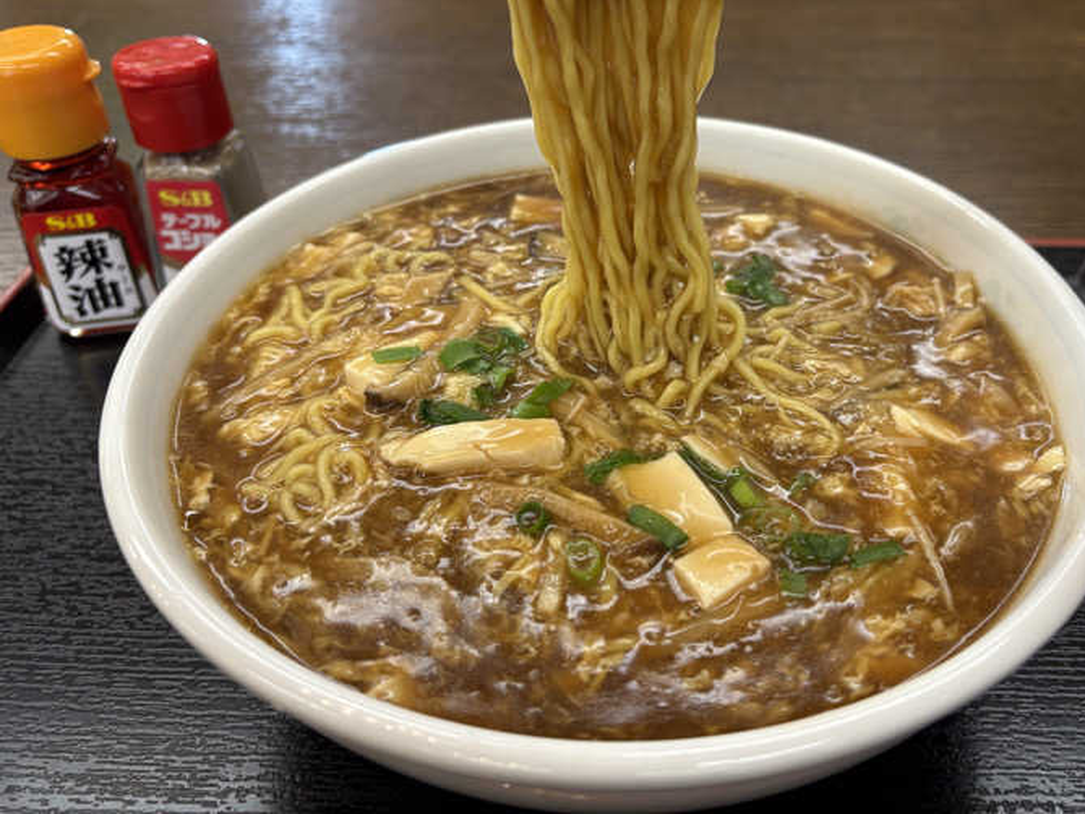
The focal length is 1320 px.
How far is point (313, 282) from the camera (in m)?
0.350
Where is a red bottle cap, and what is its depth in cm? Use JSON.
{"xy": [172, 93], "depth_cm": 33.8}
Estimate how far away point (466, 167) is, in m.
0.390
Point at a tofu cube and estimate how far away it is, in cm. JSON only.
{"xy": [479, 446], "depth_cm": 29.7}
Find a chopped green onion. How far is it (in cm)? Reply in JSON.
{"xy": [484, 354], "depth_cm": 32.8}
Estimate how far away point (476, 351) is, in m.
0.327
